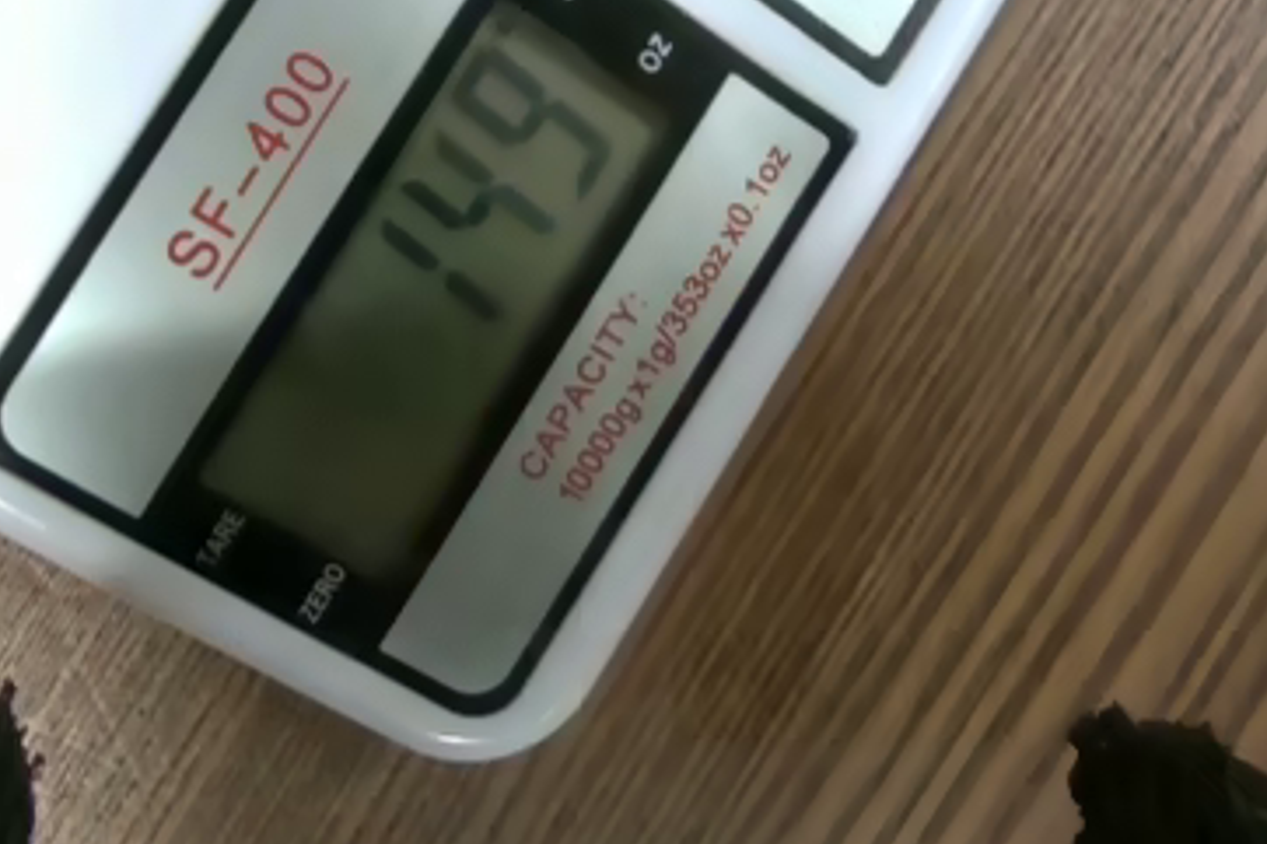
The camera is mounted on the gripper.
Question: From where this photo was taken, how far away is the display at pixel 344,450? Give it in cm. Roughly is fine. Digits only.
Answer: 10

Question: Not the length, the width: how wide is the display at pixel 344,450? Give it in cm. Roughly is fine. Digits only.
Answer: 2

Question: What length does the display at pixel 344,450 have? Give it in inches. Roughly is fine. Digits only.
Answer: 2

